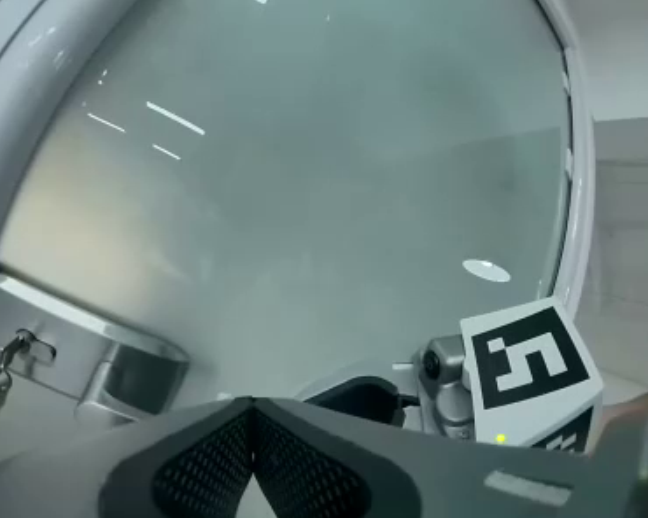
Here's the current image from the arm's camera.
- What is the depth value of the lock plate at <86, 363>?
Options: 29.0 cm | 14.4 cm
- 14.4 cm
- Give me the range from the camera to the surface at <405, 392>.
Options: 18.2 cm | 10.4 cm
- 18.2 cm
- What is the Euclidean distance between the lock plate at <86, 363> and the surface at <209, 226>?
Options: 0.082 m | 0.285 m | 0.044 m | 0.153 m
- 0.153 m
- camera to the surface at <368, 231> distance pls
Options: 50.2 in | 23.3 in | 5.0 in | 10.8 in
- 10.8 in
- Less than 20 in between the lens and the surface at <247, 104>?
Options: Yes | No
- Yes
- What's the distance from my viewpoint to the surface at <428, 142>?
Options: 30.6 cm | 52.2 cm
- 30.6 cm
